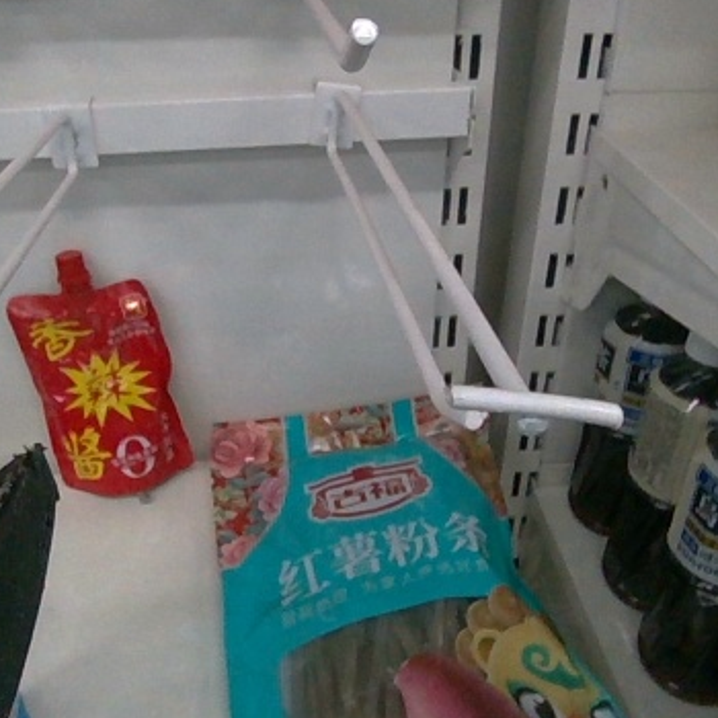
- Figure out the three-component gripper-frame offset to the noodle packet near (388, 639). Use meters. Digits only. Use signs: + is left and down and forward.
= [-0.030, 0.288, 0.197]
